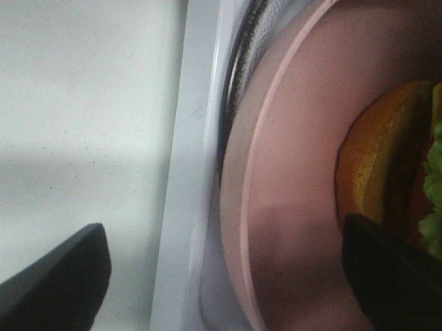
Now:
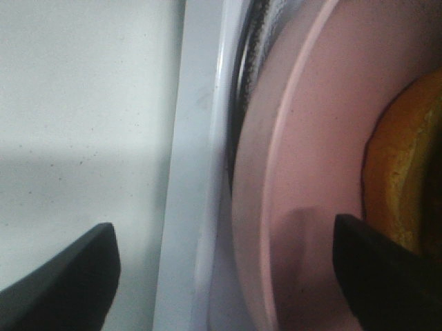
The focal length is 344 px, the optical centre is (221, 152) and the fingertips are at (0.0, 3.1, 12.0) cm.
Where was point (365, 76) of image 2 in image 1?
[339, 91]
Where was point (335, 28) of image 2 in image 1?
[310, 50]
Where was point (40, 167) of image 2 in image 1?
[59, 165]
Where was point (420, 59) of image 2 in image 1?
[387, 76]
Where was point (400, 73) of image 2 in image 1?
[369, 88]
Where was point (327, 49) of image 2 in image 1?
[303, 68]
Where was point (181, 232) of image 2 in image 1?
[177, 222]
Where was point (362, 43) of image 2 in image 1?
[336, 61]
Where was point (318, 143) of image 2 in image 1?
[294, 148]
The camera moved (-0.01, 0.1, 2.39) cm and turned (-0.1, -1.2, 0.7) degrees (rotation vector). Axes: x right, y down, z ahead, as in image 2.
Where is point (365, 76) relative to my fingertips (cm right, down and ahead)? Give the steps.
In image 1: (339, 91)
Lens distortion: small
Corrected for the turn = (339, 91) rotated by (0.1, 1.2, -0.7) degrees = (346, 88)
Disparity in x = 346 − 365 = -19 px
Pixels from centre = 346 − 221 = 125 px
Depth = (focal length × move right − pixels from centre × move ahead) ÷ disparity = (344 × (-0.01) − 125 × 2.39) ÷ (-19) = (-3.44 − 298.75) ÷ (-19) = -302.19 ÷ (-19) = 15.9 cm
Right of the camera = (x − centre x) × depth ÷ focal length = (365 − 221) × 15.9 ÷ 344 = 6.7 cm
Down from the camera = (y − centre y) × depth ÷ focal length = (76 − 152) × 15.9 ÷ 344 = -3.5 cm
Offset = (right, down, depth) − fingertips = (6.7, -3.5, 15.9) − (0.0, 3.1, 12.0) = (6.7, -6.6, 3.9) cm
Between the fingers? no
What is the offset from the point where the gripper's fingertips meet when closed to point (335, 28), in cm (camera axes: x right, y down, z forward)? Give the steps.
In image 1: (310, 50)
Lens distortion: small
Corrected for the turn = (310, 50) rotated by (0.1, 1.2, -0.7) degrees = (317, 48)
Disparity in y = 48 − 28 = 20 px
Pixels from centre = 48 − 152 = -104 px
Depth = (focal length × move down − pixels from centre × move ahead) ÷ disparity = (344 × 0.1 − (-104) × 2.39) ÷ 20 = (34.4 − (-248.56)) ÷ 20 = 282.96 ÷ 20 = 14.1 cm
Right of the camera = (x − centre x) × depth ÷ focal length = (335 − 221) × 14.1 ÷ 344 = 4.7 cm
Down from the camera = (y − centre y) × depth ÷ focal length = (28 − 152) × 14.1 ÷ 344 = -5.1 cm
Offset = (right, down, depth) − fingertips = (4.7, -5.1, 14.1) − (0.0, 3.1, 12.0) = (4.7, -8.2, 2.1) cm
Between the fingers? no
